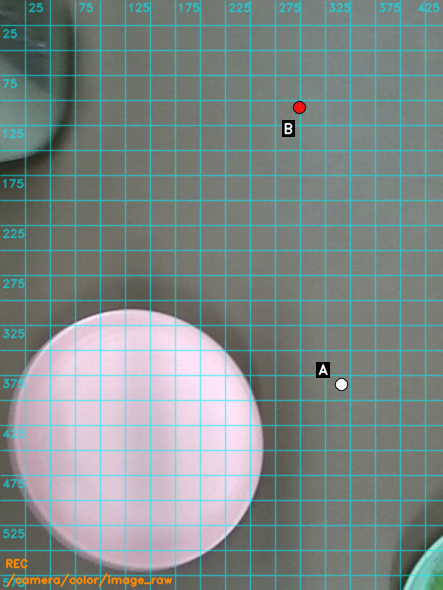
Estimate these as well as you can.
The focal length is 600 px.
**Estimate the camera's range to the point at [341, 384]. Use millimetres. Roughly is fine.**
450 mm

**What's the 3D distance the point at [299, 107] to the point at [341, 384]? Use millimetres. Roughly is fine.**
203 mm

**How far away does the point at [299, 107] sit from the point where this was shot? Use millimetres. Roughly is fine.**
461 mm

